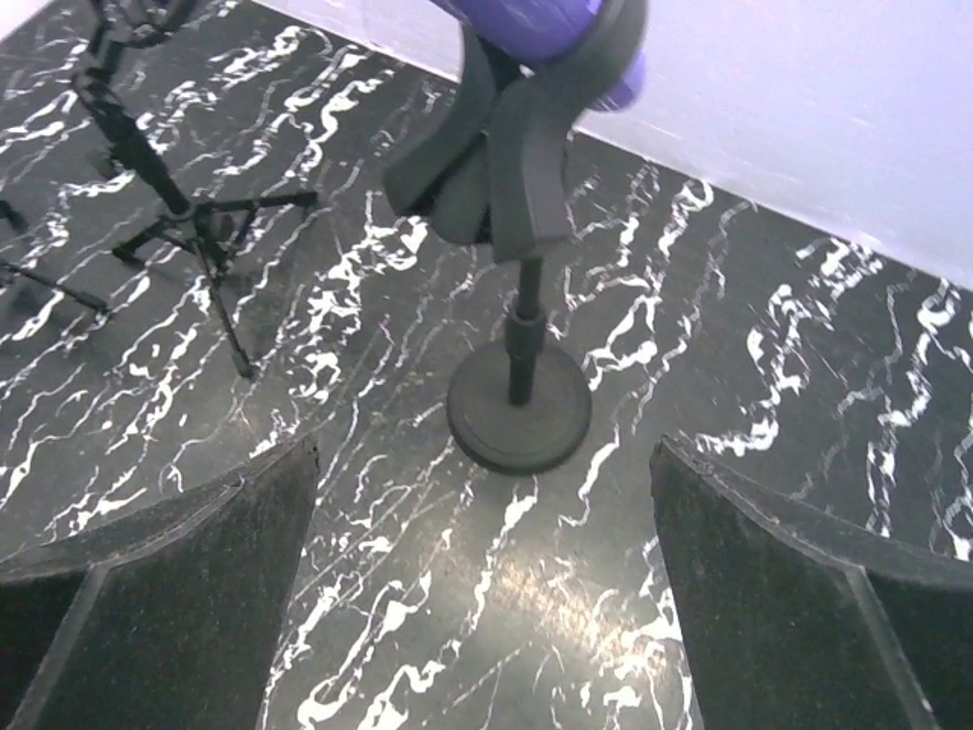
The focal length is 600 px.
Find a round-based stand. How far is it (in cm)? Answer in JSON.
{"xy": [511, 440], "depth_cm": 43.6}
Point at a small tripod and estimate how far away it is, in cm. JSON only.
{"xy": [198, 227], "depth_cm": 43.9}
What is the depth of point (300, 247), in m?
0.523
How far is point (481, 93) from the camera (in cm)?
16.3
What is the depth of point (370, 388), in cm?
46.9
